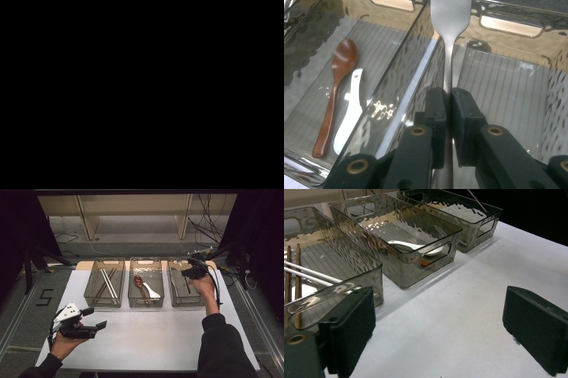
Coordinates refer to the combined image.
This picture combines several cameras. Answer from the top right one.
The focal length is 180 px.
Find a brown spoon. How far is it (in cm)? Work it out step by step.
Pixel: (336, 86)
Edges: (312, 155), (351, 40)
Size in the image = sqrt((351 - 312)^2 + (155 - 40)^2) = 121 px
Physical size ≈ 17.5 cm
Depth = focal length * physical size / size in the image = 180 * 17.5 / 121 = 26.0 cm
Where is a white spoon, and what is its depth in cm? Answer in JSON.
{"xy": [350, 111], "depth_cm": 24.2}
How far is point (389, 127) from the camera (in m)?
0.243
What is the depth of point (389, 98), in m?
0.216
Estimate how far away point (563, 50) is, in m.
0.234
